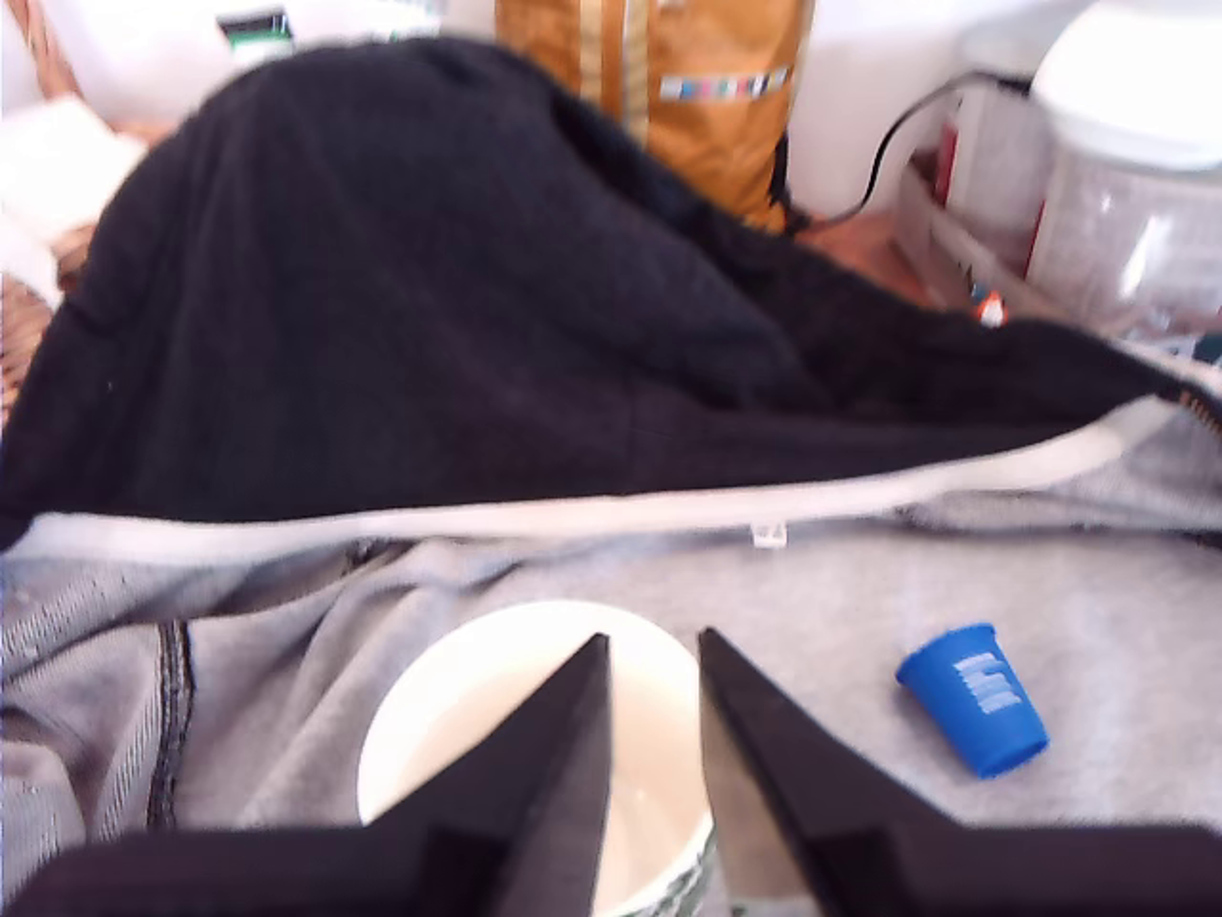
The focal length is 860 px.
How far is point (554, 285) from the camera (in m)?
0.300
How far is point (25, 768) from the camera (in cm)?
23.0
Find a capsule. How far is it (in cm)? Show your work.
Position in the image: (974, 698)
Edges: (935, 723), (1018, 680)
Span in the image = √((1018 - 935)² + (723 - 680)²) = 93 px
Physical span ≈ 2.7 cm
Distance from the camera = focal length × physical span / span in the image = 860 × 2.7 / 93 = 25.0 cm
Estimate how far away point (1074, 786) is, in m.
0.249
